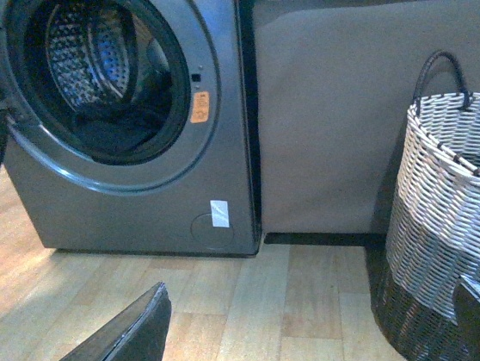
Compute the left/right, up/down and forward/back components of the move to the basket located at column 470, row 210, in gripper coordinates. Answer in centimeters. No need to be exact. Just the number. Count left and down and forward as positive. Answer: [-25, 16, 32]
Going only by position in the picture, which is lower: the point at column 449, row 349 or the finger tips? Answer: the point at column 449, row 349
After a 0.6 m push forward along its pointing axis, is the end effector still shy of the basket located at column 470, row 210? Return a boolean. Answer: false
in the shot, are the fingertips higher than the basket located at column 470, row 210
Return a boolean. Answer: false
